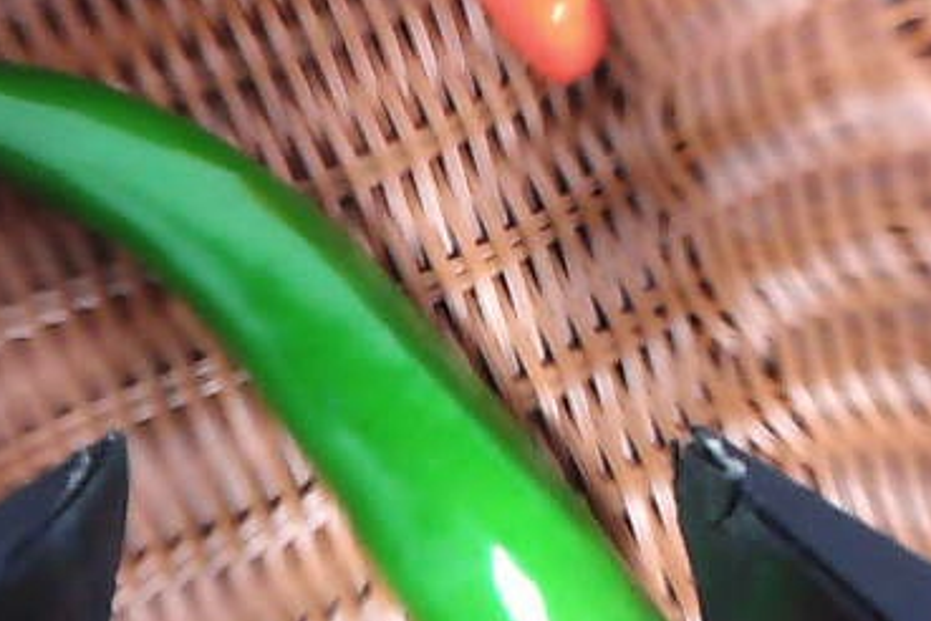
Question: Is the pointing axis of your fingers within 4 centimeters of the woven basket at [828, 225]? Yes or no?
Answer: no

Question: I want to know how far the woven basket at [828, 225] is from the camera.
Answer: 17.5 centimeters

